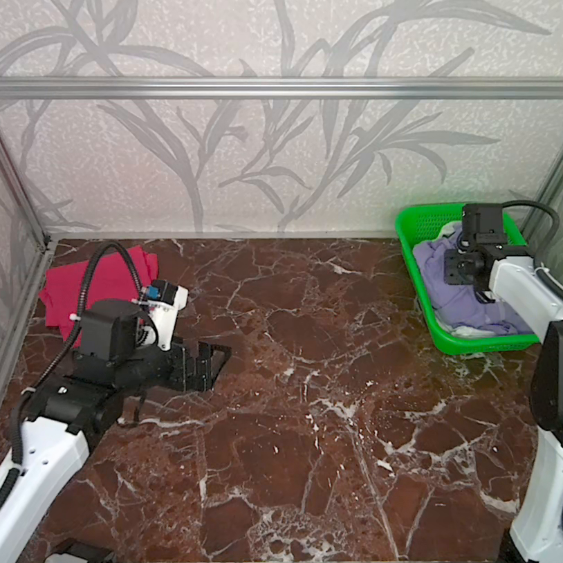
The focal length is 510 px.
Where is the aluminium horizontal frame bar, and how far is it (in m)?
(536, 87), 0.968 m
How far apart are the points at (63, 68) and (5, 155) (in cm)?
24.2
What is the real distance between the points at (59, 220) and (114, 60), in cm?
45.7
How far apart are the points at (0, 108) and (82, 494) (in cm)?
75.7
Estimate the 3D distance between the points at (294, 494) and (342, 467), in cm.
9.4
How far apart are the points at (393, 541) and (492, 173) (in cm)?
81.7
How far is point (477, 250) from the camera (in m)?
0.781
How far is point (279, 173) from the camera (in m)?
1.152
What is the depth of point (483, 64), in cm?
96.7
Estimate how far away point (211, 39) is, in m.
0.921
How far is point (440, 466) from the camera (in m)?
0.887
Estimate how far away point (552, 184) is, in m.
1.140
